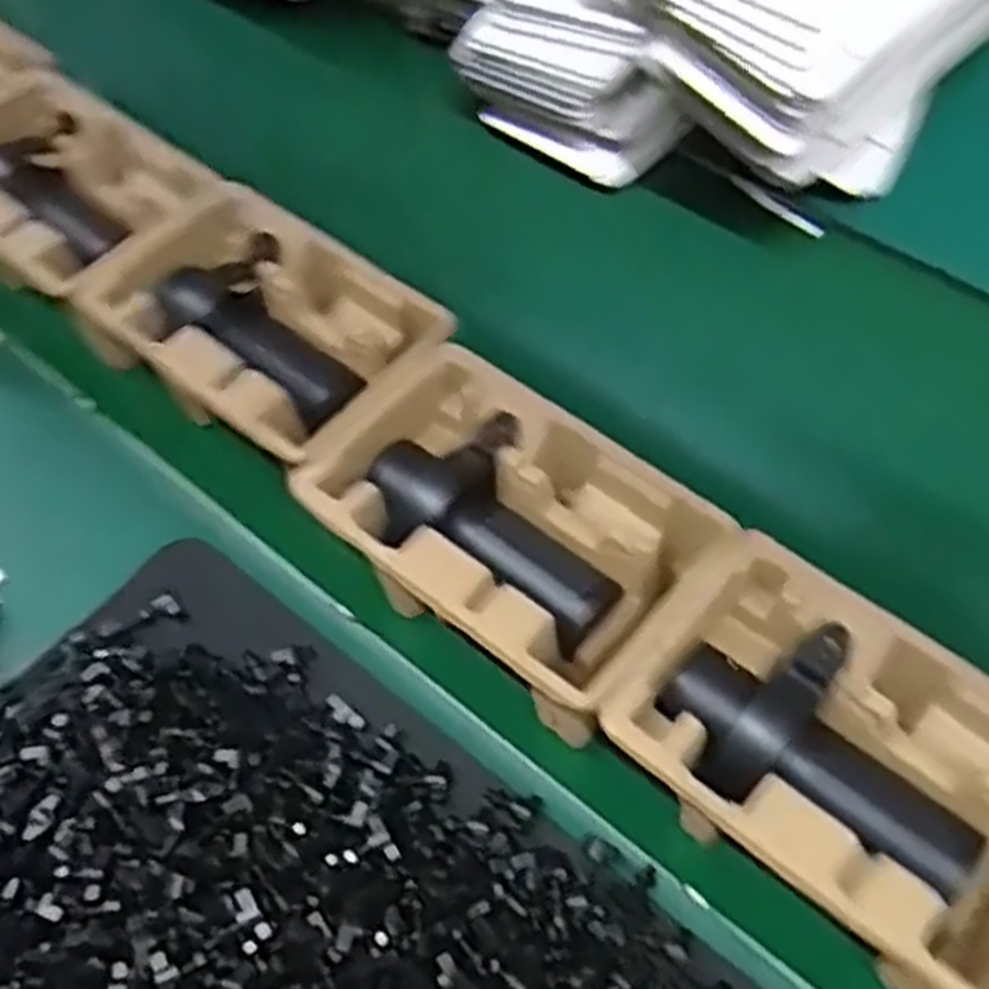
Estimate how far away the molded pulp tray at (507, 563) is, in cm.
61.5
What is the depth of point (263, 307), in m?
0.672
